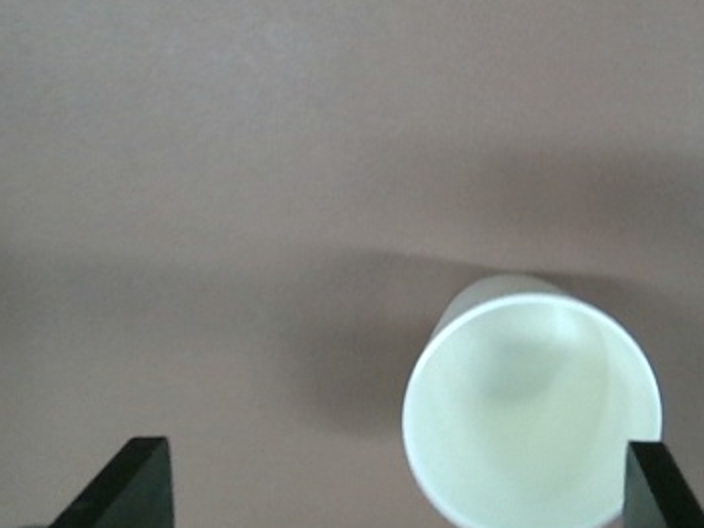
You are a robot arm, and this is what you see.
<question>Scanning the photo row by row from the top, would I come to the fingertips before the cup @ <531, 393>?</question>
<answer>no</answer>
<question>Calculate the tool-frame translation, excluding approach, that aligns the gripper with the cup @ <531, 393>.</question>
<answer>4.4 cm to the right and 3.1 cm down</answer>
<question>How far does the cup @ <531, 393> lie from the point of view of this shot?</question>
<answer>31.0 cm</answer>
